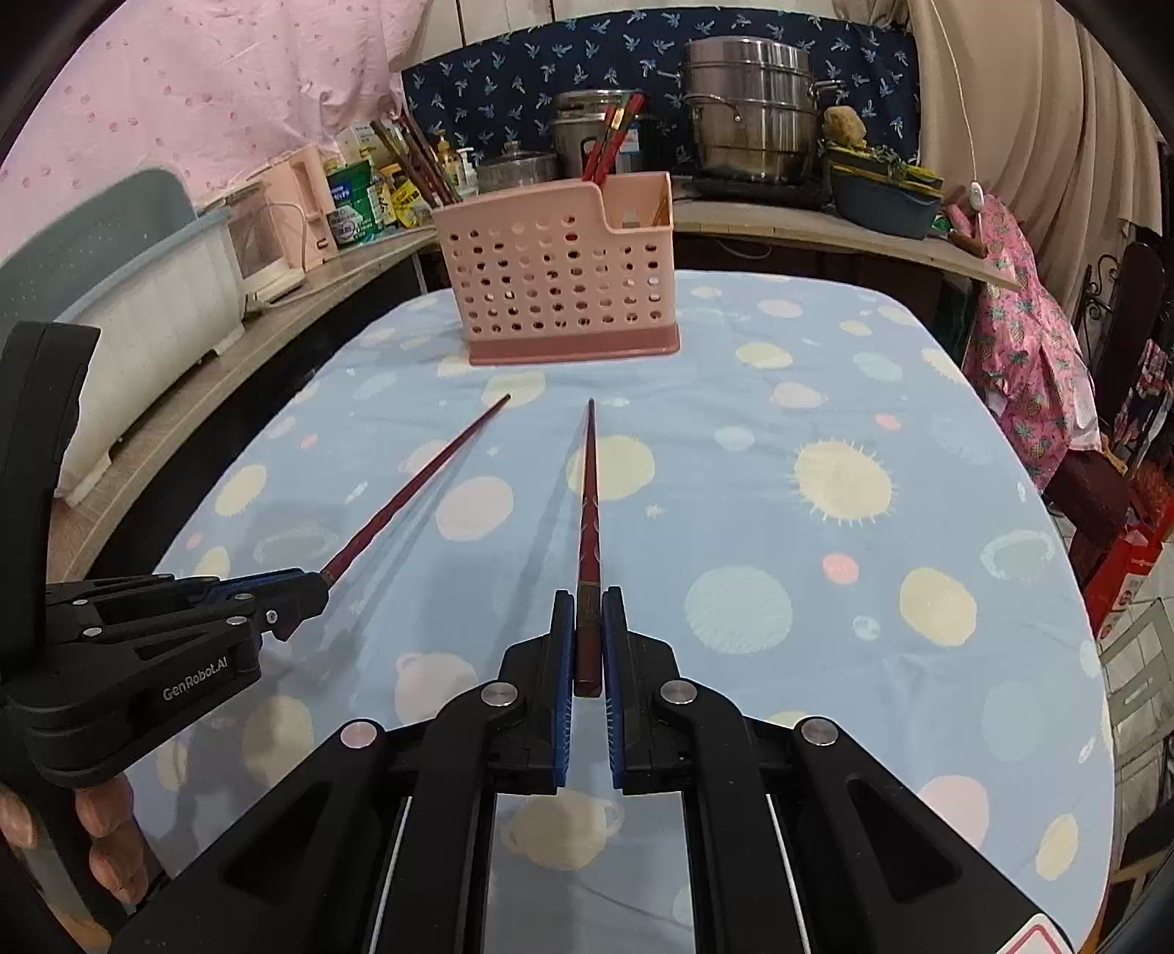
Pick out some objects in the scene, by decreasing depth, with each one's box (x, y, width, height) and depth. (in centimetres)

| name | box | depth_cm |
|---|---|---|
| steel pot with lid | [476, 140, 85, 53] | 79.0 |
| green container | [327, 161, 54, 86] | 75.5 |
| steel pot with lid | [552, 90, 100, 88] | 74.0 |
| green container | [831, 164, 110, 75] | 55.9 |
| pink plastic basket | [434, 172, 246, 193] | 31.9 |

